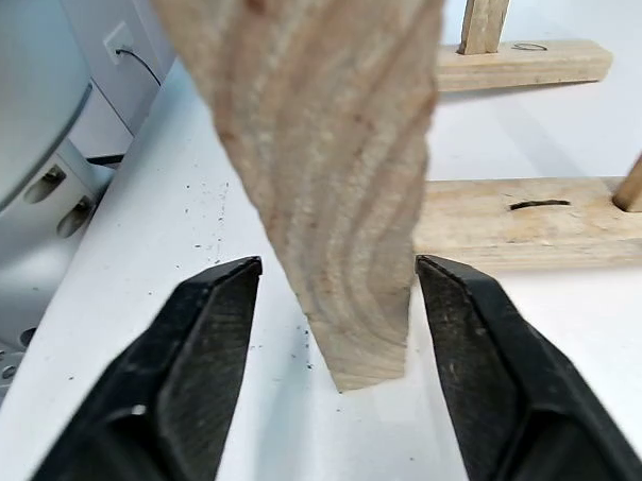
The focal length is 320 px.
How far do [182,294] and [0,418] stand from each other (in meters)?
0.119

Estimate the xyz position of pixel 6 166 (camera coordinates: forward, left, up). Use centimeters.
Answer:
(14.0, 13.1, 3.1)

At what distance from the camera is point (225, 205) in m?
0.189

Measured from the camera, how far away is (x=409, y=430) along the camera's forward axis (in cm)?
10.6

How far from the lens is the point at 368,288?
0.082 metres

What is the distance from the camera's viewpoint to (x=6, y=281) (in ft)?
0.569

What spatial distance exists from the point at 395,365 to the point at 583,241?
8.8cm

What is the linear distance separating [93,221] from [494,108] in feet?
0.870

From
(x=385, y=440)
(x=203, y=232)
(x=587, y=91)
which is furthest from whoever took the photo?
(x=587, y=91)

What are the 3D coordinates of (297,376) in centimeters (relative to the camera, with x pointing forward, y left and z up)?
(12.1, 0.9, -5.2)

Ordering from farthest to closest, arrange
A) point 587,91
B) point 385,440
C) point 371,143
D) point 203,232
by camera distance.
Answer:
point 587,91 > point 203,232 > point 385,440 > point 371,143

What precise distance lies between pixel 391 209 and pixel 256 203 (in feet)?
0.092

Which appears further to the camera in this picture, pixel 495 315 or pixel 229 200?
pixel 229 200

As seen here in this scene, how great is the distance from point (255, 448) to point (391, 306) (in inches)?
2.76

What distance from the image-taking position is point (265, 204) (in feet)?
0.215

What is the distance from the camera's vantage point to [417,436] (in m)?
0.105

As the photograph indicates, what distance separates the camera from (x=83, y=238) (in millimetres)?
185

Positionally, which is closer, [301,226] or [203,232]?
[301,226]

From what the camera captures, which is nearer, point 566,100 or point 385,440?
point 385,440

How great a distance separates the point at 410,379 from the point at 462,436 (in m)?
0.049

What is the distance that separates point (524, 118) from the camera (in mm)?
215

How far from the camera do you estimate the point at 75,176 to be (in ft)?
0.614

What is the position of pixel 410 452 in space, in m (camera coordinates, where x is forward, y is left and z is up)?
(0.102, -0.030, -0.070)
